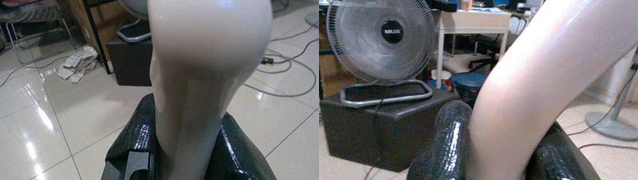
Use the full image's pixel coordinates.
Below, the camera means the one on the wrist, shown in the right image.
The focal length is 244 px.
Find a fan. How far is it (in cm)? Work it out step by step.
Location: (380, 31)
Edges: (330, 44), (434, 31)
Size in the image = √((434 − 330)² + (44 − 31)²) = 105 px
True size ≈ 40.6 cm
Distance from the camera = focal length × true size / size in the image = 244 × 40.6 / 105 = 94.3 cm
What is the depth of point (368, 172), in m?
1.019
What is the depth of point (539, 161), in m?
0.061
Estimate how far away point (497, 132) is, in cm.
6.5
